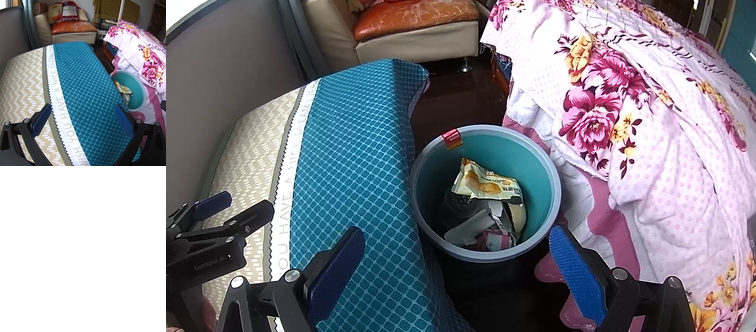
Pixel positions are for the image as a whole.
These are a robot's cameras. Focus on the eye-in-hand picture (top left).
Query: Roughly how far is the bin @ x=137, y=87 from the mattress @ x=84, y=82 in the actual scene?
Result: Roughly 33.2 centimeters in a straight line.
Query: Say the depth of point x=139, y=67.
Result: I'd estimate 40.8 centimeters.
Query: For my depth test, please say which of the bin @ x=137, y=87 and the mattress @ x=84, y=82 is the farther object.
Result: My answer is the bin.
Query: depth check: point x=27, y=42 beyond point x=70, y=85? Return a boolean.
Result: True
Query: Give me the range from the camera to point x=53, y=37.
Result: 85.5 centimeters.
Query: Compute the depth of point x=149, y=82 in camera coordinates.
Result: The depth is 32.8 centimeters.
Query: whether point x=49, y=21 is farther from the viewer than point x=35, y=71
Return a boolean.
Result: True
